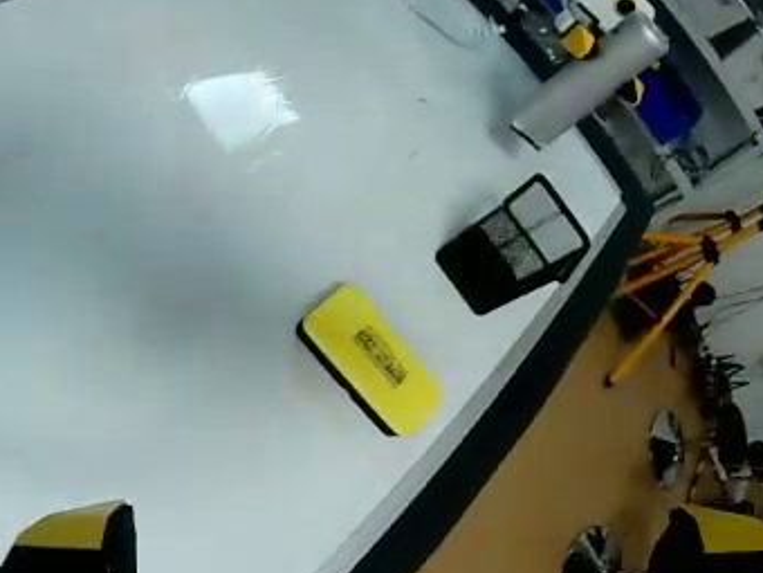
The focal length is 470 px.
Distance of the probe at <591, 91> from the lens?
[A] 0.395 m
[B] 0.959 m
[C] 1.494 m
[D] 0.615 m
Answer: [A]
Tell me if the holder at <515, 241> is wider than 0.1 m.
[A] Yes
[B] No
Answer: [B]
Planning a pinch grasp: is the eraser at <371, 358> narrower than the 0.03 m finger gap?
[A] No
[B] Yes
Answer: [A]
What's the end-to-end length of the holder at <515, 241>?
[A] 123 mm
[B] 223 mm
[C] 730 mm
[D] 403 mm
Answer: [A]
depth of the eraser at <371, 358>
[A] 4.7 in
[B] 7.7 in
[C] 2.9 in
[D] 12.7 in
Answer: [D]
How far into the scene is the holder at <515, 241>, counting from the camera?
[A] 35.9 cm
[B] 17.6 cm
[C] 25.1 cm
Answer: [A]
